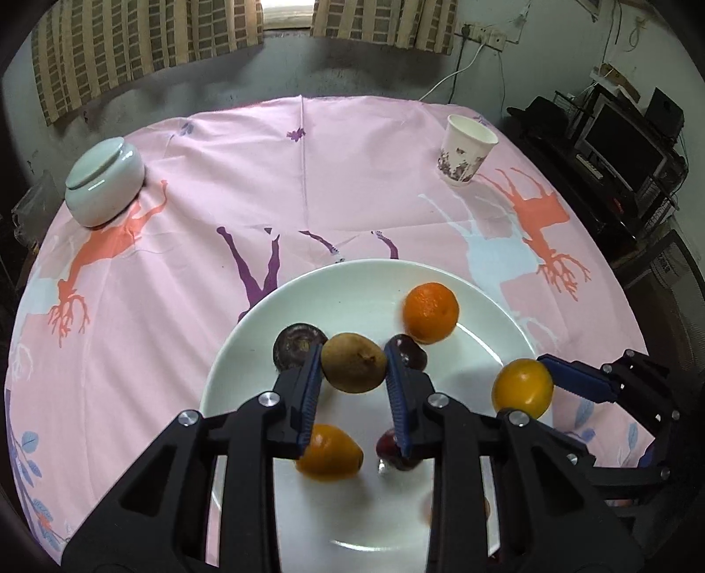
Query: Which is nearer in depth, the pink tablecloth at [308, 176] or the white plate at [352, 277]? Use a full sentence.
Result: Between the white plate at [352, 277] and the pink tablecloth at [308, 176], the nearer to the camera turns out to be the white plate.
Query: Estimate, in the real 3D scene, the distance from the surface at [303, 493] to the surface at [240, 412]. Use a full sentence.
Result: The direct distance between the surface at [303, 493] and the surface at [240, 412] works out to 125 mm.
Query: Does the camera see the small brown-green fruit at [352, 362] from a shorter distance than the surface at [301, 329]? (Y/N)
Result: Y.
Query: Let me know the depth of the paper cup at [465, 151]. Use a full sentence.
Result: The distance from the camera to the paper cup at [465, 151] is 288 mm.
